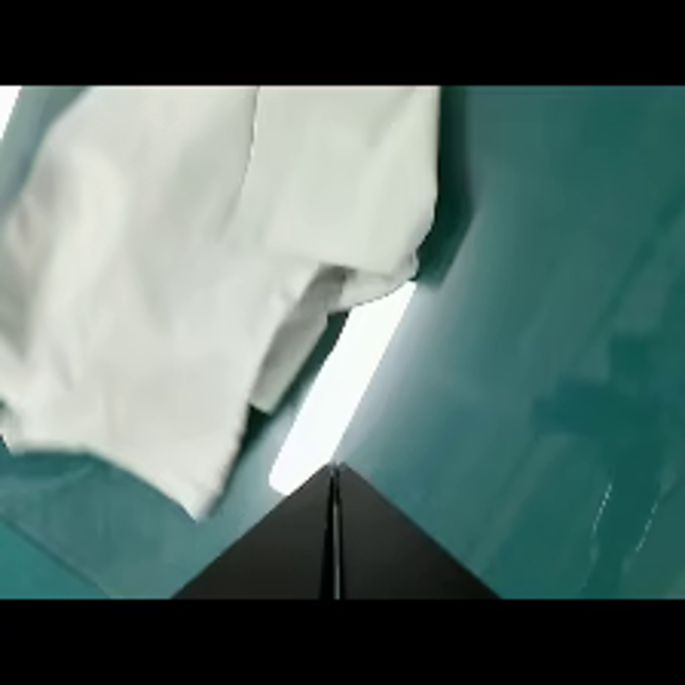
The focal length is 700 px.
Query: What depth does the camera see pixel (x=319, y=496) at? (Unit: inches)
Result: 5.8 in
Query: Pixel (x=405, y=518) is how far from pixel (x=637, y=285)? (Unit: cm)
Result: 35.4 cm
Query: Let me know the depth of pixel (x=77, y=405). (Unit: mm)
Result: 576 mm
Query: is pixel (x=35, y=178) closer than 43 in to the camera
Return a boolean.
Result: True
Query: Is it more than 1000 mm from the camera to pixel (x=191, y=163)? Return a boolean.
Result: False
